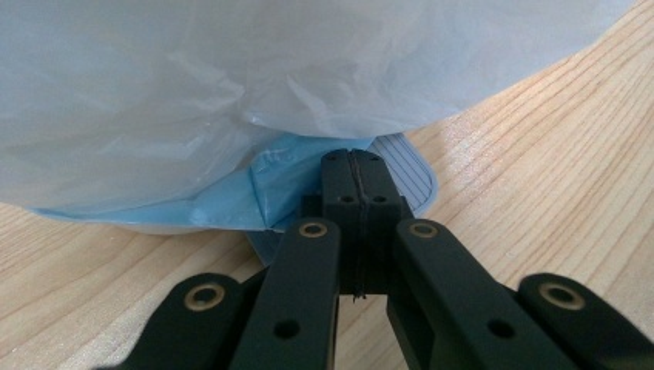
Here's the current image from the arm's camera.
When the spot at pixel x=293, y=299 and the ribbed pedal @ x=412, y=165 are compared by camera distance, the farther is the ribbed pedal @ x=412, y=165.
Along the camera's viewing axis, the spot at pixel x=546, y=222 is 0.12 metres out.
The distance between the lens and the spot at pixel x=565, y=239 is 0.12 metres.
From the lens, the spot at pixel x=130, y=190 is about 0.07 metres away.
